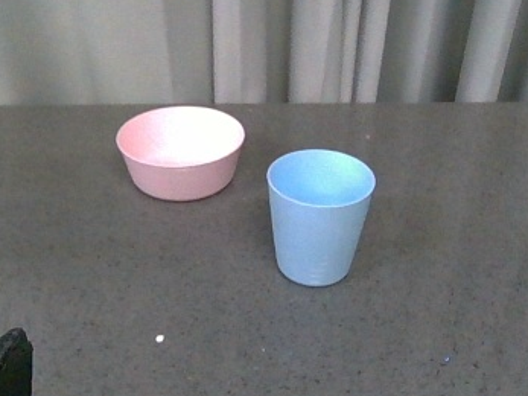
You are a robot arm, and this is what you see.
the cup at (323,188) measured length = 4 inches
